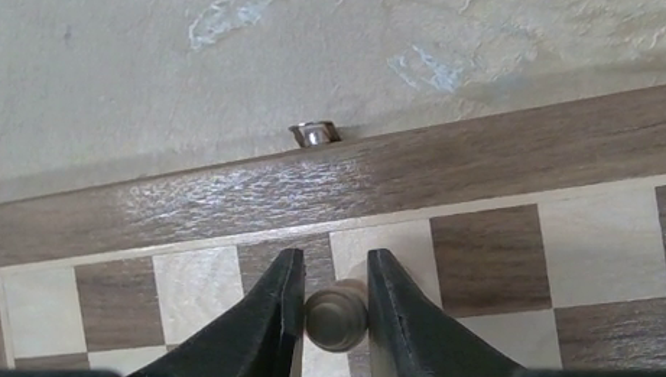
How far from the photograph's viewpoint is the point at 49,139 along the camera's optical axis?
0.24m

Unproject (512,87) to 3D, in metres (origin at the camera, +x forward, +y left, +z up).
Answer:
(0.198, -0.057, 0.032)

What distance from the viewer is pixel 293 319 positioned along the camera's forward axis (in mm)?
123

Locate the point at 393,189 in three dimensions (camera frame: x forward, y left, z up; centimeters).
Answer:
(18.5, -1.8, 0.0)

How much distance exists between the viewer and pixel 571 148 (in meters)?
0.17

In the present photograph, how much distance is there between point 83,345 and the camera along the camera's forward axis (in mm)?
214

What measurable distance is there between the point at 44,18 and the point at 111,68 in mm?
36

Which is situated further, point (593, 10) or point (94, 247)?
point (94, 247)

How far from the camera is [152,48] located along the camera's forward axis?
0.23 meters

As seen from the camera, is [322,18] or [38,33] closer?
[322,18]

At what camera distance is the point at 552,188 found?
0.566 feet

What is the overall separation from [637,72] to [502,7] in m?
0.05

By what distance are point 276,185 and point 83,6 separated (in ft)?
0.37

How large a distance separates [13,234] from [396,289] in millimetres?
164

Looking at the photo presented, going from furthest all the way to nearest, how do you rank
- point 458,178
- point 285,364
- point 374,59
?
point 374,59 → point 458,178 → point 285,364

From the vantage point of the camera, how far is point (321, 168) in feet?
0.62

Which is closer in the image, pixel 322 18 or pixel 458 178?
pixel 458 178

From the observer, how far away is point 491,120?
0.18 m

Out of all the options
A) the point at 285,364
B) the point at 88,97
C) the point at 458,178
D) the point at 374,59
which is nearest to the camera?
the point at 285,364

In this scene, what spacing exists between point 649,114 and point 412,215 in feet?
0.23

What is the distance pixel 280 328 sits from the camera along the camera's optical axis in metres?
0.10

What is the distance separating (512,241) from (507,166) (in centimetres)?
2.1

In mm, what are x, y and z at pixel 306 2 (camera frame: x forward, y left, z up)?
(215, 9, 64)
